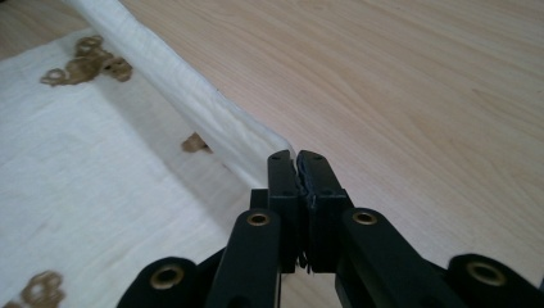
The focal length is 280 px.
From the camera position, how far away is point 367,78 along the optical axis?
0.222 meters

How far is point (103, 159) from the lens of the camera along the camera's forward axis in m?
0.190

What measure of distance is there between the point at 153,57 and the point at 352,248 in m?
0.195

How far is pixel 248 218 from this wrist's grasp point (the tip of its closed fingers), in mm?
45

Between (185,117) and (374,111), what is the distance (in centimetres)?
13.6

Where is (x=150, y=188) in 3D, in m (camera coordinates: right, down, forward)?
(-0.077, 0.022, 0.178)

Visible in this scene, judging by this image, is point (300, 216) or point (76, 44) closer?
point (300, 216)

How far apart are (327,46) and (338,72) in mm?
33

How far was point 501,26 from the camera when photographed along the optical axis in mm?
251

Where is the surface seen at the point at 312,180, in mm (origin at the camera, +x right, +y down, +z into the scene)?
(12, 8, 82)

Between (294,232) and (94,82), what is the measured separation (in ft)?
0.763

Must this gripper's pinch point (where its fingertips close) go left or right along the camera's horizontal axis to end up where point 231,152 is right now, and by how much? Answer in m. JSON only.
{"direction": "left", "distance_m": 0.033}

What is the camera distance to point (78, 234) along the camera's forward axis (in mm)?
163

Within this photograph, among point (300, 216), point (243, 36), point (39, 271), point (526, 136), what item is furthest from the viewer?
point (243, 36)

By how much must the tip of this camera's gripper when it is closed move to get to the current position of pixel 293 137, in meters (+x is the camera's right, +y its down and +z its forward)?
(0.006, -0.018, 0.082)

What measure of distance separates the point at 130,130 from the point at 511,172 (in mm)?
258

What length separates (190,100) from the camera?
0.616ft

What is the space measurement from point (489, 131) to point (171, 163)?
22.0cm

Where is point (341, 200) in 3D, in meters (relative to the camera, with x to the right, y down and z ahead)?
(0.019, 0.013, 0.074)

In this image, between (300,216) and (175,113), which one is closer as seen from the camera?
(300,216)

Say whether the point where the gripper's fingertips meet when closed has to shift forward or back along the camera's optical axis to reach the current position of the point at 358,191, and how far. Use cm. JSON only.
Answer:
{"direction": "forward", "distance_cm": 5.9}

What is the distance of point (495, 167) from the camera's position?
0.177 m

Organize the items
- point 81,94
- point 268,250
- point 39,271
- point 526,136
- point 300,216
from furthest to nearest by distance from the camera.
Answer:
point 81,94 > point 526,136 > point 39,271 > point 300,216 > point 268,250

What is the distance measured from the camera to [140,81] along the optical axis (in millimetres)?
230

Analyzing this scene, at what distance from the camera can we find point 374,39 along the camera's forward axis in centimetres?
24.8

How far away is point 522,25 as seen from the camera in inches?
9.87

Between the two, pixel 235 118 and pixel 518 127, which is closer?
pixel 235 118
